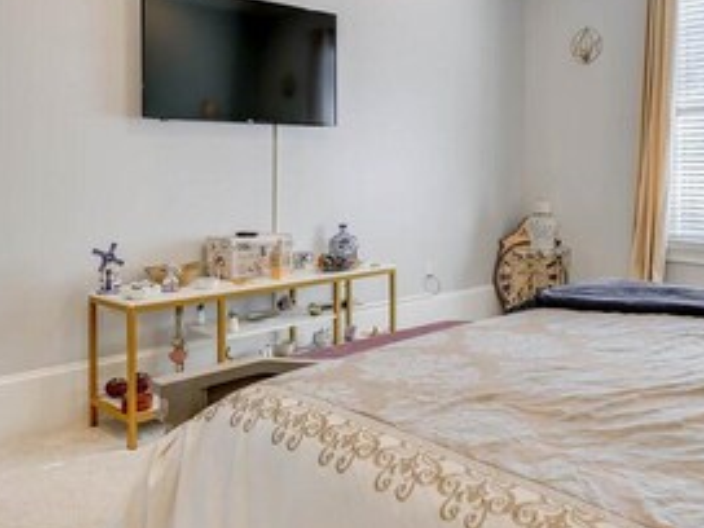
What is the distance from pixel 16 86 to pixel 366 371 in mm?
2246

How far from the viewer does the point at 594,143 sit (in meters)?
4.70

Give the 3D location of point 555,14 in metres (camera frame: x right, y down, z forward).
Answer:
(1.45, -1.77, 4.84)

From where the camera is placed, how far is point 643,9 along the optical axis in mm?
4297

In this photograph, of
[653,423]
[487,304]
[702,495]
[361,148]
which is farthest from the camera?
[487,304]

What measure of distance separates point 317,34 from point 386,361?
2607mm

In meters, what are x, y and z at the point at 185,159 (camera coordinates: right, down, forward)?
(-0.80, -0.53, 3.64)

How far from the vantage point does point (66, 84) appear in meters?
3.26

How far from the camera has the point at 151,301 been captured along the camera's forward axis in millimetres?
3203

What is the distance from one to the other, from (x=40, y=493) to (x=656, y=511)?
7.71ft

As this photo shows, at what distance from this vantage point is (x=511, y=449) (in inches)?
48.9

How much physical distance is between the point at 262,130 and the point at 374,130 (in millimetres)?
766

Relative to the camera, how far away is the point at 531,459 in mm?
1198

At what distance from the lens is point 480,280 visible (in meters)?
5.09

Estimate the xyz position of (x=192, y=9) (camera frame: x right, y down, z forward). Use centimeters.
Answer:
(-75, -123, 347)

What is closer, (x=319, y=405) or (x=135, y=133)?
(x=319, y=405)

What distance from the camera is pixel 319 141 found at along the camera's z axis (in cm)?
412

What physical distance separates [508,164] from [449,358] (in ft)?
11.8

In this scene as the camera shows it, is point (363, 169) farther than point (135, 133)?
Yes

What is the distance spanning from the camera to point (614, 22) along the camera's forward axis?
4.48 meters

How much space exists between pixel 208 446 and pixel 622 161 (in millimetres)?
3755

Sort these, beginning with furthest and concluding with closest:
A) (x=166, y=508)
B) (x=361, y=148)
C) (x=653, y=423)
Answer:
(x=361, y=148) → (x=166, y=508) → (x=653, y=423)

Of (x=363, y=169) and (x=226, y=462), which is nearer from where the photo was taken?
(x=226, y=462)
